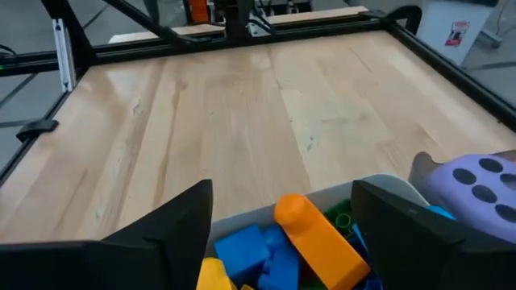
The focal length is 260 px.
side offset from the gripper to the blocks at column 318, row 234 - Right: 3.1 cm
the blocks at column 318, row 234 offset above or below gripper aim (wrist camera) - Down: 6.6 cm
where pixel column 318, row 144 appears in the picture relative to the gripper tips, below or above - Above
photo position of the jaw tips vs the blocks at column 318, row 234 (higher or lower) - Higher
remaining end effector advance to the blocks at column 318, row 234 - 5.4 cm
